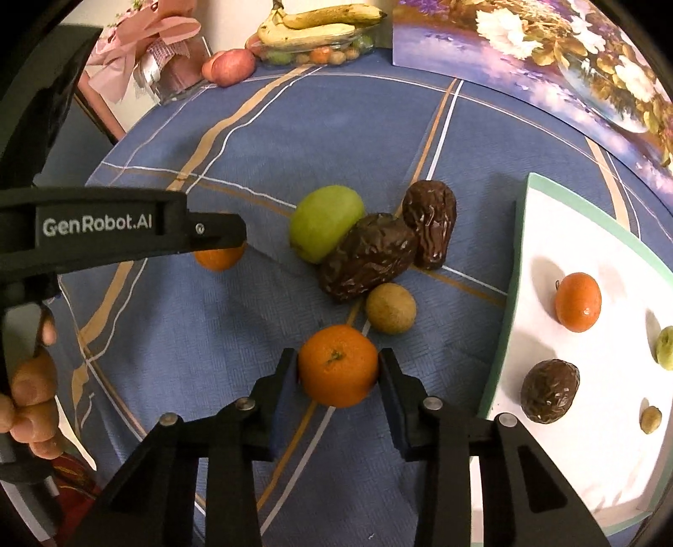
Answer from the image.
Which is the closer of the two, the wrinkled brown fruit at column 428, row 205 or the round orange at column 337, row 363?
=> The round orange.
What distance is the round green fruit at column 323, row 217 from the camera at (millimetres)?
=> About 132 millimetres.
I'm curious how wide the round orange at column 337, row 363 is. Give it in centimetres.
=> About 3.6 centimetres.
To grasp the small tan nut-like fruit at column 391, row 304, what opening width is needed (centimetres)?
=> About 2.5 centimetres.
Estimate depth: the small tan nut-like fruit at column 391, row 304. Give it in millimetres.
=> About 121 millimetres.
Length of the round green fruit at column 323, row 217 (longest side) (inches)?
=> About 1.9 inches.
